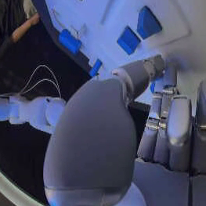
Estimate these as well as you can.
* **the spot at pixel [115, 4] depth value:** 4.0 in.
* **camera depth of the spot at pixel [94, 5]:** 4.7 in.
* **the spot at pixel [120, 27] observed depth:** 4.9 in.
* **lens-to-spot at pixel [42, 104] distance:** 16.5 in.
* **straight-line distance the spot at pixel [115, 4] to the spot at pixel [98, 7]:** 1.0 in.
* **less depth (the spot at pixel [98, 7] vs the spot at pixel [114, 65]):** The spot at pixel [98, 7].
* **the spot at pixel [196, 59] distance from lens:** 3.0 in.
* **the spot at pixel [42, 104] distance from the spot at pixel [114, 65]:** 13.2 in.
